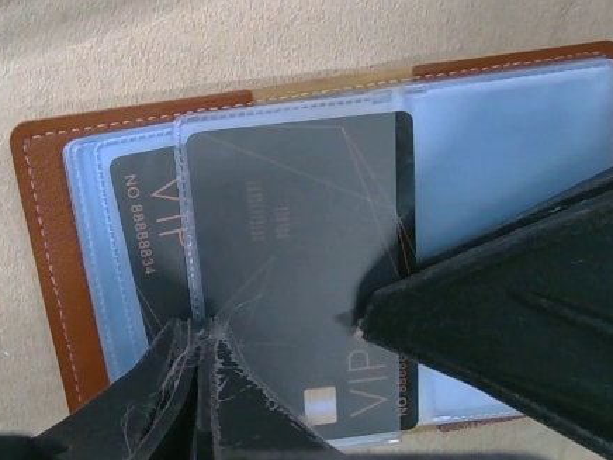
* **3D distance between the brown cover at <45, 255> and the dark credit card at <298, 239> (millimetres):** 63
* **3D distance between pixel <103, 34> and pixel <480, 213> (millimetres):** 105
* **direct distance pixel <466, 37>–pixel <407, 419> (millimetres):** 104
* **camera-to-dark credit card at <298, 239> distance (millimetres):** 152
